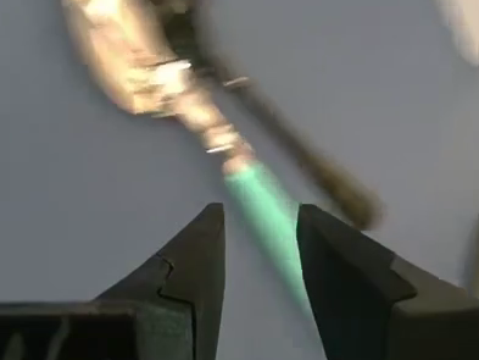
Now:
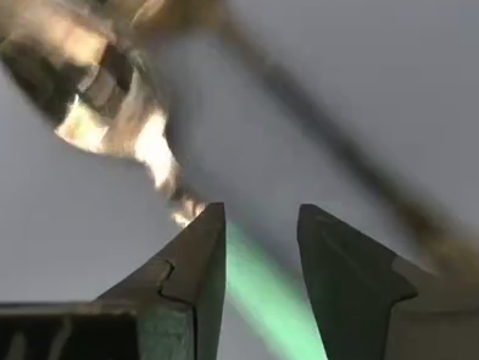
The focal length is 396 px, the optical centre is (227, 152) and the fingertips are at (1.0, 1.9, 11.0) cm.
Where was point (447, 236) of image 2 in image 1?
[344, 189]
